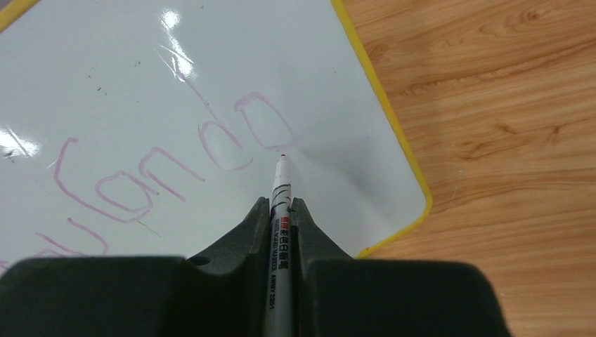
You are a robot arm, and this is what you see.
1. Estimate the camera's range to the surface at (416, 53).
332 mm.
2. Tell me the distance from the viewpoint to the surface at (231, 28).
163 mm.
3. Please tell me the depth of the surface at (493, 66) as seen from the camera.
302 mm.
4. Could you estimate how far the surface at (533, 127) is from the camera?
276 mm.
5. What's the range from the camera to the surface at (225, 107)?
183 mm.
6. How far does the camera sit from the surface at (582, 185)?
253 mm.
